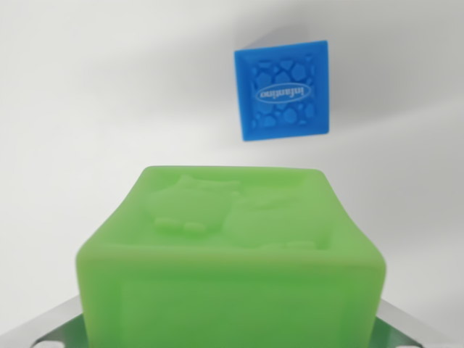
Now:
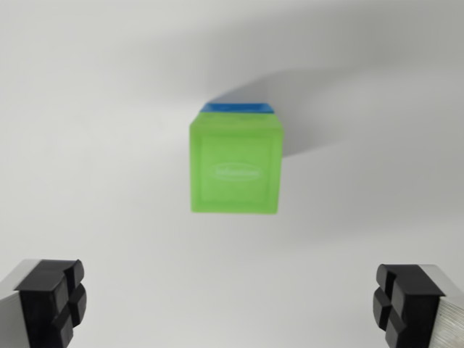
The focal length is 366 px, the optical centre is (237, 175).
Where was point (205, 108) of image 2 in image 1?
[238, 53]
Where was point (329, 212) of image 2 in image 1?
[390, 171]
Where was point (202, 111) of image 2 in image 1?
[236, 53]
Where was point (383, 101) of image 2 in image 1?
[449, 29]
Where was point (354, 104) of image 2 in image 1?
[415, 36]
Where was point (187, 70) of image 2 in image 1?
[211, 14]
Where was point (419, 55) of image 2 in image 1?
out of view
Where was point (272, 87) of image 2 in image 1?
[313, 24]
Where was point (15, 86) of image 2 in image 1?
[13, 54]
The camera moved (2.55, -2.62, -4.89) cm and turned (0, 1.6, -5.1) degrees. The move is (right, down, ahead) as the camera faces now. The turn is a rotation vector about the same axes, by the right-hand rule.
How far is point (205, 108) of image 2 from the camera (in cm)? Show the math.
Same point in image 1: (238, 53)
Lens distortion: small
With the camera's turn undone = (238, 53) rotated by (0, -1.6, 5.1) degrees = (239, 53)
Shift in y = 53 - 108 = -55 px
Pixels from centre = 53 - 175 = -122 px
Depth = (focal length * move down - pixels from centre * move ahead) / shift = (366 * (-2.62) - (-122) * (-4.89)) / (-55) = (-958.92 - 596.58) / (-55) = -1555.5 / (-55) = 28.3 cm
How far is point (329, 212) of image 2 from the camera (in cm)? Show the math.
Same point in image 1: (390, 171)
Lens distortion: small
With the camera's turn undone = (390, 171) rotated by (0, -1.6, 5.1) degrees = (378, 184)
Shift in x = 378 - 329 = 49 px
Pixels from centre = 378 - 237 = 141 px
Depth = (focal length * move right - pixels from centre * move ahead) / shift = (366 * 2.55 - 141 * (-4.89)) / 49 = (933.3 - (-689.49)) / 49 = 1622.79 / 49 = 33.1 cm
